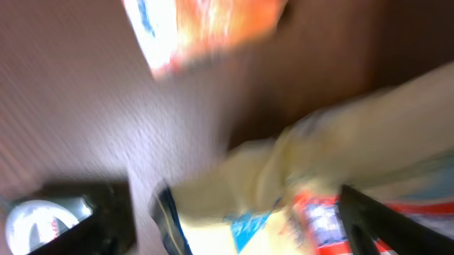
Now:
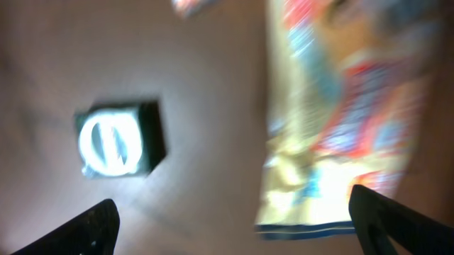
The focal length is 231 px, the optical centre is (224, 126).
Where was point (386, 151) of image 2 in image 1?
out of view
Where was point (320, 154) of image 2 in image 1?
out of view
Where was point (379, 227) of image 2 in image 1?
on the gripper
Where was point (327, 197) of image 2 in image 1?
out of view
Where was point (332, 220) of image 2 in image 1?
out of view
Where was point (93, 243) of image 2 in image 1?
on the gripper
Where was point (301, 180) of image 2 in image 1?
out of view
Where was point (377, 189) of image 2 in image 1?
out of view
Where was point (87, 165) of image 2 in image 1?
out of view
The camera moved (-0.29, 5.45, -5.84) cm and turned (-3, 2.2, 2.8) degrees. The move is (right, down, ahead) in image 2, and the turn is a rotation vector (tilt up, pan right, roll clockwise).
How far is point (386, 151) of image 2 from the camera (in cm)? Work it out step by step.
Match in image 1: out of view, so can't triangulate
Depth ≈ 21.8 cm
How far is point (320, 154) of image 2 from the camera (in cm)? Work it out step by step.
Match in image 1: out of view, so can't triangulate
Depth ≈ 21.5 cm
